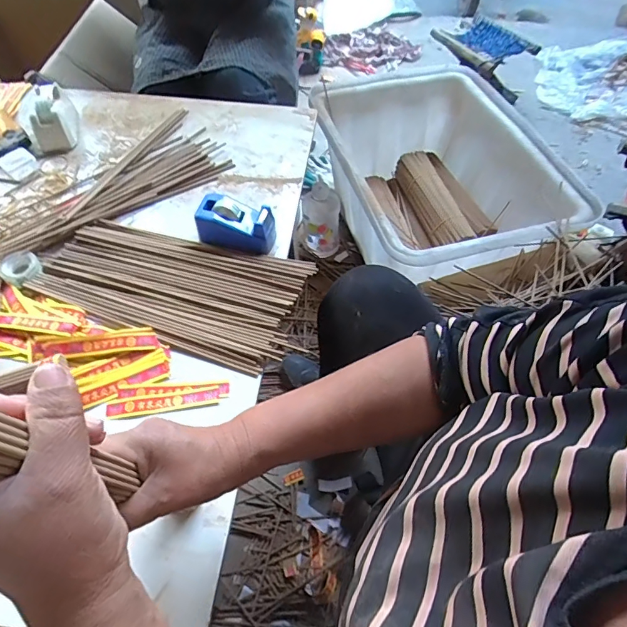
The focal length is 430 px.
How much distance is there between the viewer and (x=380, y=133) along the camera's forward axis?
114.9 centimetres

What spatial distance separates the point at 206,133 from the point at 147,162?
0.381 ft

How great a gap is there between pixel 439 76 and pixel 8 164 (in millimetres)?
913

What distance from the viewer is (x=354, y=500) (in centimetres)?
81.5

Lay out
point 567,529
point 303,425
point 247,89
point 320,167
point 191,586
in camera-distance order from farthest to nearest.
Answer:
point 320,167, point 247,89, point 191,586, point 303,425, point 567,529

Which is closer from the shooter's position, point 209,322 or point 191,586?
point 191,586

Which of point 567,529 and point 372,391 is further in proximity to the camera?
point 372,391

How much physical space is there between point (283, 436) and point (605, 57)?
2.006m

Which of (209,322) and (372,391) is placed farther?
(209,322)

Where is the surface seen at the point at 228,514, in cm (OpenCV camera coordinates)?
(-8.0, 18.9, 40.8)

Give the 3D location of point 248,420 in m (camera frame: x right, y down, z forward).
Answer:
(-0.050, 0.082, 0.333)

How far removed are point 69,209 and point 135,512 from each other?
49.2cm

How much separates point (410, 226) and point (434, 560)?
0.905 metres

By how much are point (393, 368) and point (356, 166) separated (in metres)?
0.984

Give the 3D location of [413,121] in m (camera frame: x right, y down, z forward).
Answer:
(0.256, -0.493, 1.114)

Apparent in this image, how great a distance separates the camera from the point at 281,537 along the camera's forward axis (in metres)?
0.782

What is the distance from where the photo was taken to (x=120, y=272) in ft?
1.827

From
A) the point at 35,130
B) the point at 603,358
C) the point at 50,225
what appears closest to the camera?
the point at 603,358

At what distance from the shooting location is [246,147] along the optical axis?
2.341ft

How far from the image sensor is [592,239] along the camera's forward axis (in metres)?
0.845

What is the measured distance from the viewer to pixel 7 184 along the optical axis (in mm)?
660

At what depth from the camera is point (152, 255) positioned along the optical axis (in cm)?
57.2

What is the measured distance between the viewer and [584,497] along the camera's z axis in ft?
0.608
